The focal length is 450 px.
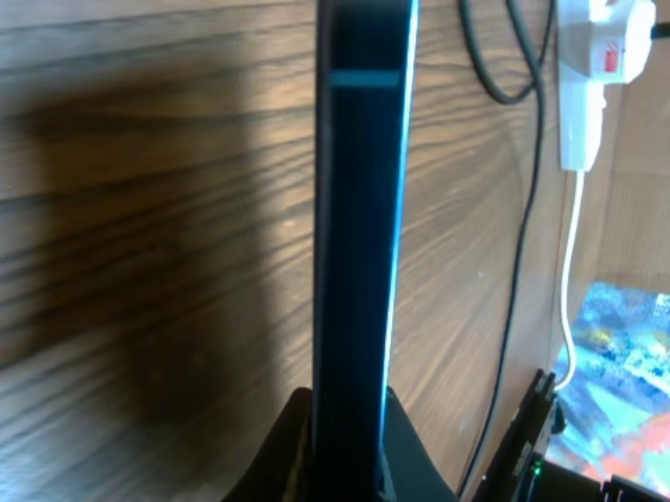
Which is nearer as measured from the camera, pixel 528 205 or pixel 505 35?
pixel 505 35

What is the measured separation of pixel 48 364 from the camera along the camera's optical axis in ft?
0.304

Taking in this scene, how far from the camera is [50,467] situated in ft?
0.317

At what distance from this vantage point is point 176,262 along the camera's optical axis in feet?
0.371

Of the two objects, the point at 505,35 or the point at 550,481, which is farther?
the point at 550,481

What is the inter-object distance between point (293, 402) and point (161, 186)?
0.196 ft

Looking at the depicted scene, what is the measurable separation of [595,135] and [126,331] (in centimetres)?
45.2

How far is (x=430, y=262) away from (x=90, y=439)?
0.576 feet

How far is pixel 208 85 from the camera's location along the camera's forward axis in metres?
0.112

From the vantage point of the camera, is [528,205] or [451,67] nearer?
[451,67]

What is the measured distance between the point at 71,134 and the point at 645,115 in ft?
2.816

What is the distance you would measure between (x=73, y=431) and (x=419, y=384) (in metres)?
0.190

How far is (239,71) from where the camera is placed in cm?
11.9

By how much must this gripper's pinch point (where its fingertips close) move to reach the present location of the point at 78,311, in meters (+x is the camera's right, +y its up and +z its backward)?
(-0.052, 0.021, -0.001)

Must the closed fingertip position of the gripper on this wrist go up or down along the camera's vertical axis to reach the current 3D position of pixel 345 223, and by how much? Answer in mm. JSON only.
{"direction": "up", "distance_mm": 37}

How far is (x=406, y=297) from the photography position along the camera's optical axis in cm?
22.2

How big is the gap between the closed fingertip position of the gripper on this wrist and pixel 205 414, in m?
0.051

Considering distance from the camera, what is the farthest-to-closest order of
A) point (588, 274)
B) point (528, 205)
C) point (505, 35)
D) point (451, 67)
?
point (588, 274)
point (528, 205)
point (505, 35)
point (451, 67)

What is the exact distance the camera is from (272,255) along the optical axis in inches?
5.57

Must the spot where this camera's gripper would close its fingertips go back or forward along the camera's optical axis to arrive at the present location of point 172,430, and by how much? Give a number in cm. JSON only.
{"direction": "forward", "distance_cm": 2.6}

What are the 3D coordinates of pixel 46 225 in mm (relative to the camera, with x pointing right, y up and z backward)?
(-57, 5, -88)

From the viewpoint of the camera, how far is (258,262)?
13.7 cm

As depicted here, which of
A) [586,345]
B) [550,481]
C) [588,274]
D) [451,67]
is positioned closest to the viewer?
[451,67]

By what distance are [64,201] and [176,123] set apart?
0.103 feet

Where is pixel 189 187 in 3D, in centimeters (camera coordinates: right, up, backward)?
(-3.6, 1.6, -11.2)

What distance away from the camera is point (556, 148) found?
1.370 ft

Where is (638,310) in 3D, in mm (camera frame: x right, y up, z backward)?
(559, -109, -838)
